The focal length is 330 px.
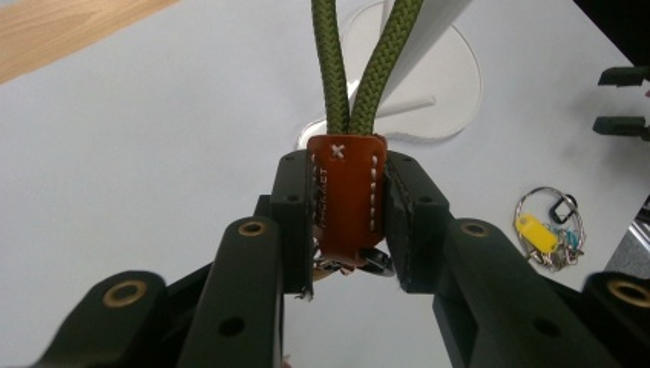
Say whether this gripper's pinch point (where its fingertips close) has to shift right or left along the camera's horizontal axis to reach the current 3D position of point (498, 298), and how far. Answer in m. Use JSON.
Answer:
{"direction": "right", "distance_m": 0.025}

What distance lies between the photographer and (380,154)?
9.5cm

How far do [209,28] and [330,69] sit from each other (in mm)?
269

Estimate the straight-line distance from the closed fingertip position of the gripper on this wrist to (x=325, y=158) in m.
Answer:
0.013

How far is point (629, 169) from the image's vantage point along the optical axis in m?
0.423

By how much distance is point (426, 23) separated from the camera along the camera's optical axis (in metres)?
0.145

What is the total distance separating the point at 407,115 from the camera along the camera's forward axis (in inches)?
13.16

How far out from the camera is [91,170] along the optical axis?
257 millimetres

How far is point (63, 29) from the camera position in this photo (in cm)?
29.4

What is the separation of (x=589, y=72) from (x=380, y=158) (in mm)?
512

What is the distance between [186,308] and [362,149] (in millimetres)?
59

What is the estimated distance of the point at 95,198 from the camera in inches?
9.99

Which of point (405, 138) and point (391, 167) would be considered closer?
point (391, 167)

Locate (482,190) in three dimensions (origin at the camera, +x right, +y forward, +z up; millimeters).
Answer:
(167, 353, -7)

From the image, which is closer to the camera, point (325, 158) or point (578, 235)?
point (325, 158)

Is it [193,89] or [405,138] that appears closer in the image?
[193,89]

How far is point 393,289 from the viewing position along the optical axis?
0.987ft

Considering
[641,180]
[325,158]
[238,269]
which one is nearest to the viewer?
[238,269]

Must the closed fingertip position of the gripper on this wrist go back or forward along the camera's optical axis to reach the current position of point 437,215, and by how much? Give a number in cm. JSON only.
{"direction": "back", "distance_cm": 2.9}

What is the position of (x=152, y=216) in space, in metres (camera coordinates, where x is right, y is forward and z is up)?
(-0.136, 0.262, -0.026)

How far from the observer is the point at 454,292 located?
73mm

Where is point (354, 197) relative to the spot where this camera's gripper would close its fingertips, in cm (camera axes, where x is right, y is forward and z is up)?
(0.4, -1.1, -0.8)

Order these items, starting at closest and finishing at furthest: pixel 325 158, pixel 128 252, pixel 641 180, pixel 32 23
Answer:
pixel 325 158 < pixel 128 252 < pixel 32 23 < pixel 641 180

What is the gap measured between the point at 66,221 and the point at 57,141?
0.064 meters

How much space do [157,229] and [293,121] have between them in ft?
0.487

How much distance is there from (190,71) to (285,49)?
3.66 inches

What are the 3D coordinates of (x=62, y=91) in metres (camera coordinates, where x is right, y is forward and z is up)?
(-0.212, 0.265, 0.075)
